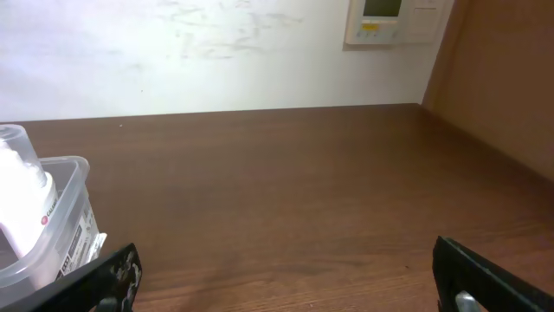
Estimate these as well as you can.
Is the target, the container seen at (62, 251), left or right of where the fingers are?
To bring the tool in line with the container seen at (62, 251), nudge it left.
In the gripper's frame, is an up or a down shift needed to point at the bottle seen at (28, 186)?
To aim directly at the bottle seen at (28, 186), the end effector must shift, in its own frame, down.
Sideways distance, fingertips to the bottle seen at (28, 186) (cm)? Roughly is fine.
The side-to-side move that centers the gripper on the bottle seen at (28, 186) is 18 cm left.
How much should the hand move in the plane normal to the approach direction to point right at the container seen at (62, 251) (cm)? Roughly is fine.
To line the gripper up with the container seen at (62, 251) in its own frame, it should move 16 cm left and 8 cm down.
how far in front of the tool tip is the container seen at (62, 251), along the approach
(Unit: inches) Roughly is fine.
Along the gripper's pointing direction, the container seen at (62, 251) lies ahead of the fingertips by 3 in.
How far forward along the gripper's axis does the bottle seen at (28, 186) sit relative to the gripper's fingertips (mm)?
Moving straight along its axis, the tool tip reaches the level of the bottle seen at (28, 186) after 101 mm.
